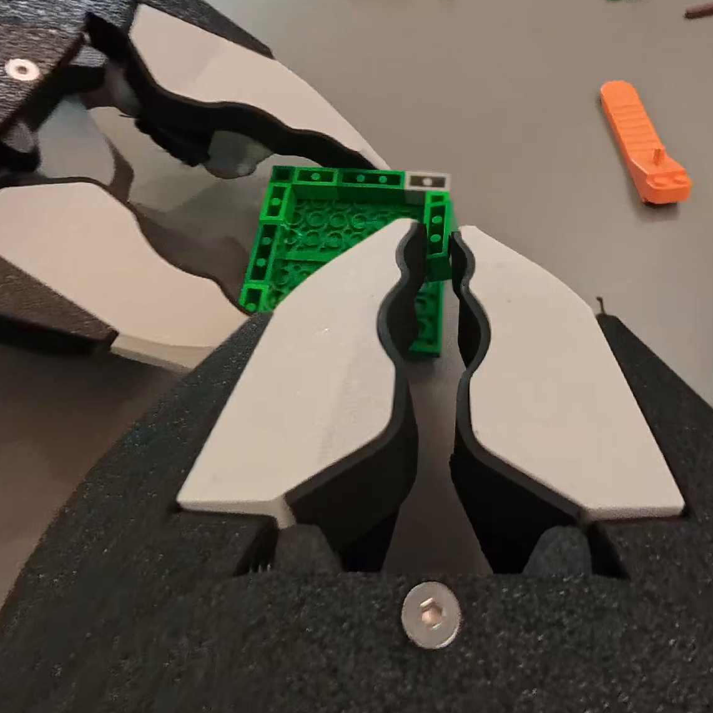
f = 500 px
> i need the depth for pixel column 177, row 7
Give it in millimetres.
The depth is 146 millimetres.
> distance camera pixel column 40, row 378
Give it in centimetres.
The camera is 20 centimetres from pixel column 40, row 378.
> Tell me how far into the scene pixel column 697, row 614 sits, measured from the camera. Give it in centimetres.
The camera is 5 centimetres from pixel column 697, row 614.
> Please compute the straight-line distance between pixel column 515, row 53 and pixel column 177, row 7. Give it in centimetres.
roughly 16 centimetres
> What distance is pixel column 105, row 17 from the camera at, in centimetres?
Around 14 centimetres.
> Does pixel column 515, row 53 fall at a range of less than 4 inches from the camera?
No
